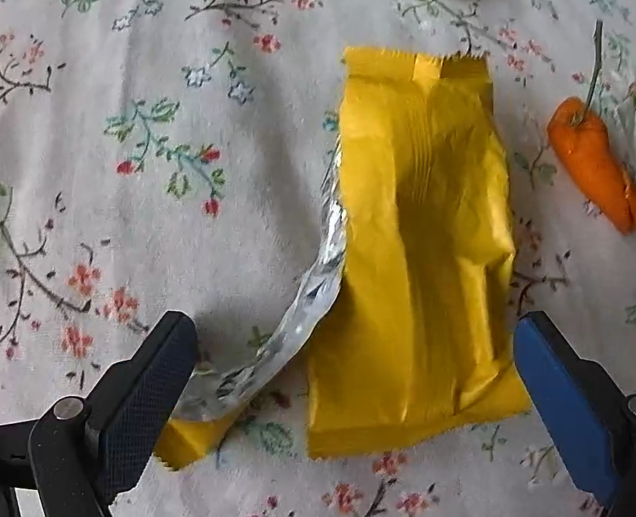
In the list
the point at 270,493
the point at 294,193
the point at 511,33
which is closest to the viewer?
the point at 270,493

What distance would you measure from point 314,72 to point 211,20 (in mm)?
49

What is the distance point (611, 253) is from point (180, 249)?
168mm

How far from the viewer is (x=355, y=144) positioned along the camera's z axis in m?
0.117

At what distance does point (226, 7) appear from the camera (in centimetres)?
15.6

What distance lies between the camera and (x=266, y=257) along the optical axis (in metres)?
0.133

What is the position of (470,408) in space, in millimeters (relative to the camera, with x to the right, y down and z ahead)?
(44, 46, 118)

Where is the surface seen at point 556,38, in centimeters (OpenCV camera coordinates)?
(12.7, -11.5, 18.5)

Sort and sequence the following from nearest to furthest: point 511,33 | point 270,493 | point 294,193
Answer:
point 270,493 < point 294,193 < point 511,33

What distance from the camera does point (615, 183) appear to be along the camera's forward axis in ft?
0.485

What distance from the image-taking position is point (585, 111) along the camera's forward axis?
15.1 centimetres

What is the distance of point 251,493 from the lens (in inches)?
4.48

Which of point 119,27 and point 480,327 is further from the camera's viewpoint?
point 119,27

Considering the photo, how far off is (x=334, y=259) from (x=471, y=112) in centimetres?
6.1

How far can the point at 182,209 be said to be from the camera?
0.132m

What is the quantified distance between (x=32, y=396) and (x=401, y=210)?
0.126m

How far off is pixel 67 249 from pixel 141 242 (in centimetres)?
2.6

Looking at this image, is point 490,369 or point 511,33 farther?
point 511,33

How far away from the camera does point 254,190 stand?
5.44 inches

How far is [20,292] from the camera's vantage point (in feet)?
0.387

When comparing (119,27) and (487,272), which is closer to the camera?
(487,272)

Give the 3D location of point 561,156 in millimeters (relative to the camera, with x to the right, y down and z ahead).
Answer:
(103, -41, 160)

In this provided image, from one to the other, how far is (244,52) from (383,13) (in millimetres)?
68
